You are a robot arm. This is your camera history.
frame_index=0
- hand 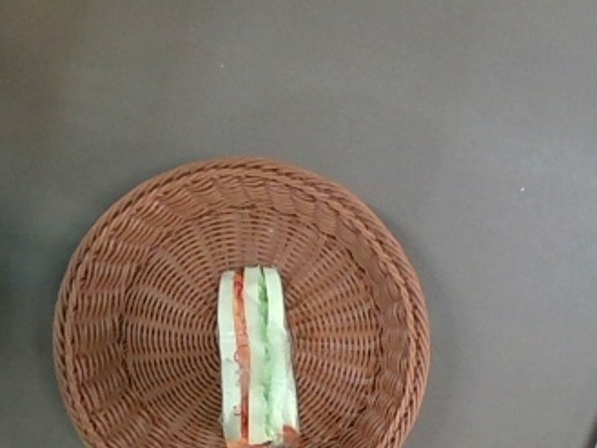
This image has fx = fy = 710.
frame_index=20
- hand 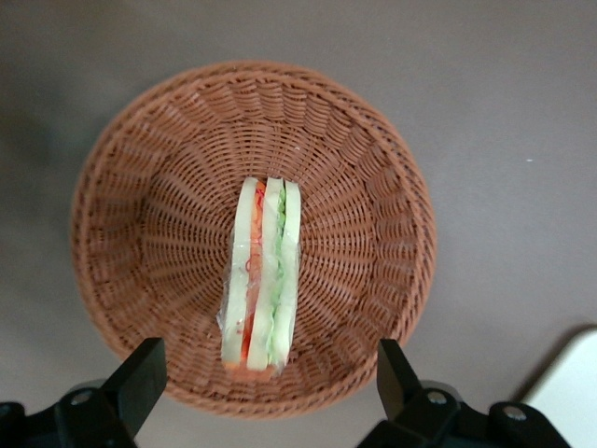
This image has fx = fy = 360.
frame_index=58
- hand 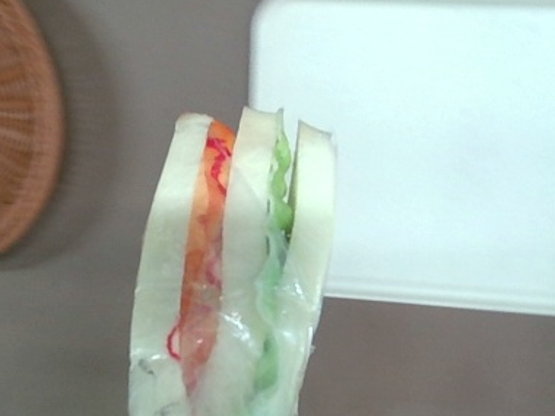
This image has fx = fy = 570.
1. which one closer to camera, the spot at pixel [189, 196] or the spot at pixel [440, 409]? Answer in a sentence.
The spot at pixel [189, 196] is closer to the camera.
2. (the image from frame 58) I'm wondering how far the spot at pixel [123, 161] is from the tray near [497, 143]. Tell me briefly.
33.9 centimetres or so.
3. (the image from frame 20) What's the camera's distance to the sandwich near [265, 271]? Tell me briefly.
Maybe 25.5 centimetres.
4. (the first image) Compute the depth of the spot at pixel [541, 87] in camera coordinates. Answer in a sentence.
The camera is 56.8 centimetres from the spot at pixel [541, 87].
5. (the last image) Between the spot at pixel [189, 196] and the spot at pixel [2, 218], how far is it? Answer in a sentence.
It's about 46.6 centimetres.
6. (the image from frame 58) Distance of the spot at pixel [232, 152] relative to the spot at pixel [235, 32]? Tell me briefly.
~40.0 centimetres
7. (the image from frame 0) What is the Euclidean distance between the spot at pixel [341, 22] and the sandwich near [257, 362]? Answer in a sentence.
It comes to 28.1 centimetres.
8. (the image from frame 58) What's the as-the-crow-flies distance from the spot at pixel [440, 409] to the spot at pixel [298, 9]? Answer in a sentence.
That's roughly 39.6 centimetres.
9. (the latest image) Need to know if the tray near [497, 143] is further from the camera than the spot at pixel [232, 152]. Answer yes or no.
Yes.
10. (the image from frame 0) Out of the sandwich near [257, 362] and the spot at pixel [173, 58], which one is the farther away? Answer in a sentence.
The spot at pixel [173, 58] is more distant.
